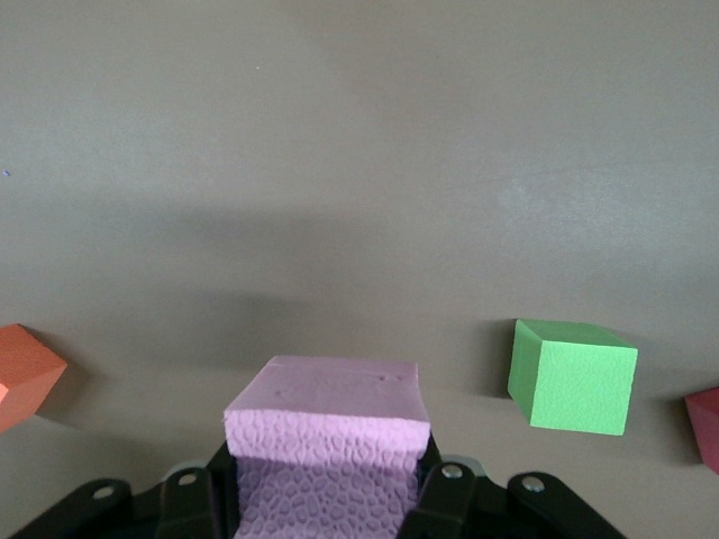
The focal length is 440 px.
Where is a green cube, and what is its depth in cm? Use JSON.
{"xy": [573, 376], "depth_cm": 28.3}
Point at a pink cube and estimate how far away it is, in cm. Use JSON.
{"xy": [328, 425], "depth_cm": 12.4}
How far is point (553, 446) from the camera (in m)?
0.35
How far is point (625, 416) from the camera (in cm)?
28.3
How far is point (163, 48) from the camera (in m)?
0.34
